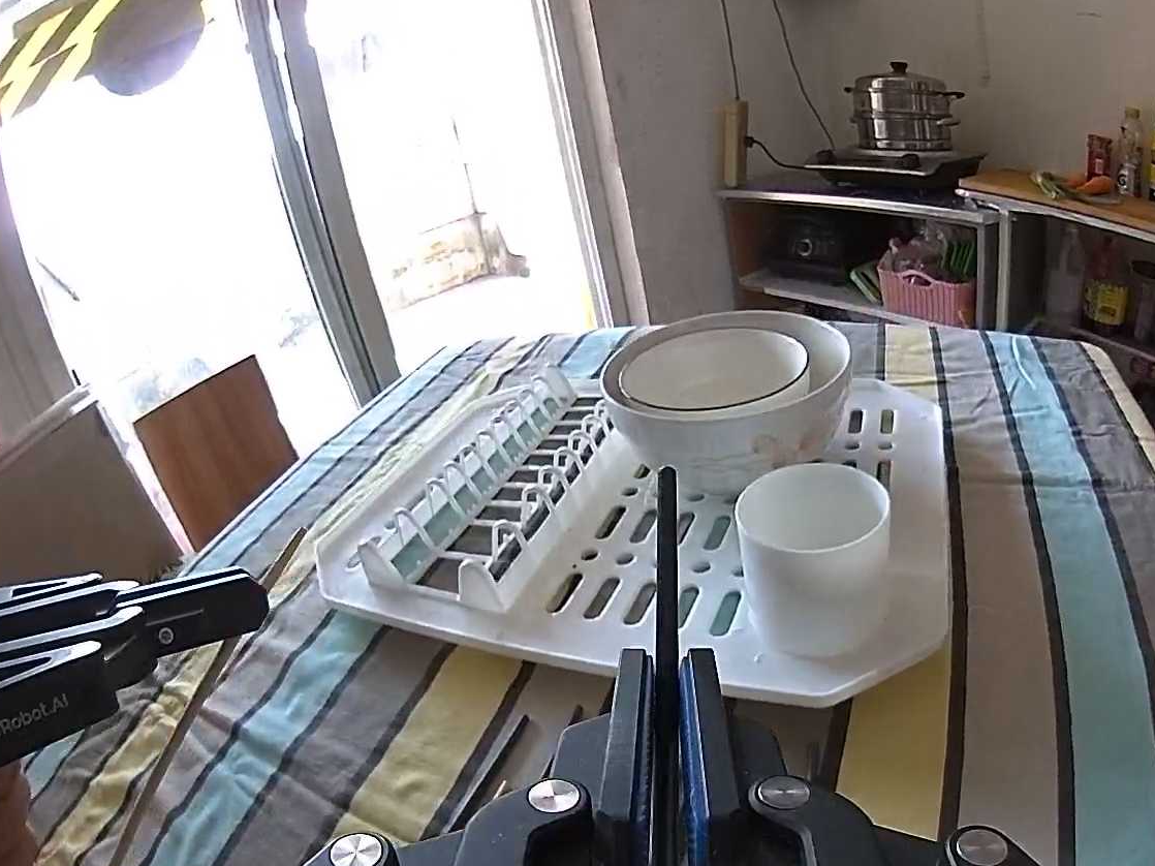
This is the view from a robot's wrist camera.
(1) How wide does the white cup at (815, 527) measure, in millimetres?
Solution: Approximately 62 millimetres
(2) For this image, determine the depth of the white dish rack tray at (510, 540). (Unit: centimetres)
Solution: Approximately 38.8 centimetres
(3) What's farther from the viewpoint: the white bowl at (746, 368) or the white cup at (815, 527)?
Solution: The white bowl
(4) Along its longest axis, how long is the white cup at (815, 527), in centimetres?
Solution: Approximately 8.9 centimetres
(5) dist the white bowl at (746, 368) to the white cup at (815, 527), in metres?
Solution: Approximately 0.154 metres
